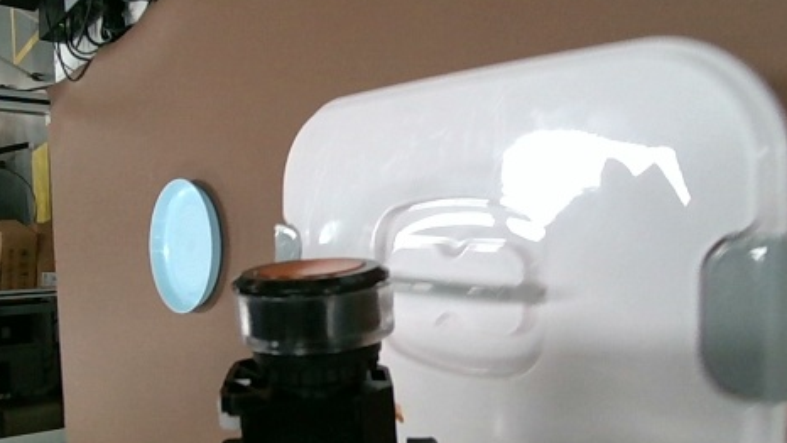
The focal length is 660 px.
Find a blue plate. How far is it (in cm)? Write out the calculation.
Position in the image: (186, 232)
Endpoints: (186, 181), (186, 311)
Span in the image = 311 - 181 = 130 px
Actual span: about 17.9 cm
Depth = focal length * actual span / span in the image = 660 * 17.9 / 130 = 90.9 cm
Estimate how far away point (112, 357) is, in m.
1.14
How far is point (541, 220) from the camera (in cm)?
32.7
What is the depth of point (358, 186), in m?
0.43
